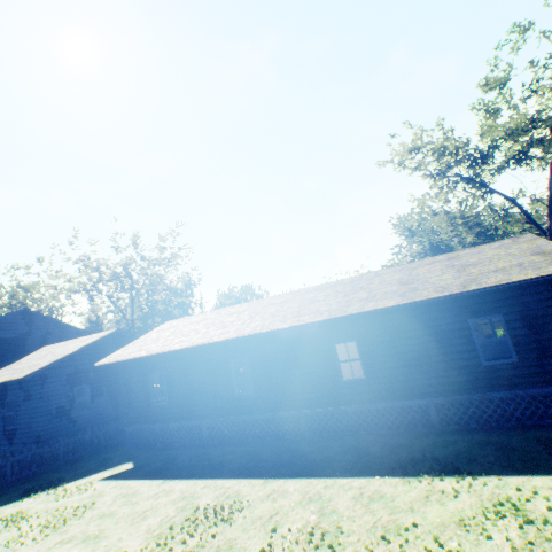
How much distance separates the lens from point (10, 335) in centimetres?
2743

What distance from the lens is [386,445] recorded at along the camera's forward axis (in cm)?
1318

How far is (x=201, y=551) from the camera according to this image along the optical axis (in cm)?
799

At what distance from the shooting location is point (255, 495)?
1059cm

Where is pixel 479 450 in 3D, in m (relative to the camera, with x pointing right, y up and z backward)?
(5.72, -4.93, -11.41)

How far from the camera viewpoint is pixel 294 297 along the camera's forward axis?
20083 mm

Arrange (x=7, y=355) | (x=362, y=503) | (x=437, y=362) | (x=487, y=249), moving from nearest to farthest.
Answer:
(x=362, y=503) → (x=437, y=362) → (x=487, y=249) → (x=7, y=355)

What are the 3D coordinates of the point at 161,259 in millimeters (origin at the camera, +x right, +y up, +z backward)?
(-15084, 2127, -46689)

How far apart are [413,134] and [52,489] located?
120 feet

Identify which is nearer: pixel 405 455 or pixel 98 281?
pixel 405 455

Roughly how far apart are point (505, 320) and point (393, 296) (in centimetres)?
364

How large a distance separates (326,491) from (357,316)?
6.13 m

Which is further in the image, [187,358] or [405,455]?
[187,358]

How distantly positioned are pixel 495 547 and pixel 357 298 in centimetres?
980

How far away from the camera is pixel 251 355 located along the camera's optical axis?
56.1 feet

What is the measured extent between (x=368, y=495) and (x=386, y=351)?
616cm

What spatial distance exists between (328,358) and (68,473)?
12645 millimetres

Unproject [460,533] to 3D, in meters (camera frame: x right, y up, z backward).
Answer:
(3.31, -4.64, -7.35)

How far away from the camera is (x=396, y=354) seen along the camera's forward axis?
14.7 m

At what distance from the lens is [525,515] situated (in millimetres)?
7544

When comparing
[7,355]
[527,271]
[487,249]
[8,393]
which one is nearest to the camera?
[527,271]

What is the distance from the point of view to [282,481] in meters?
11.3
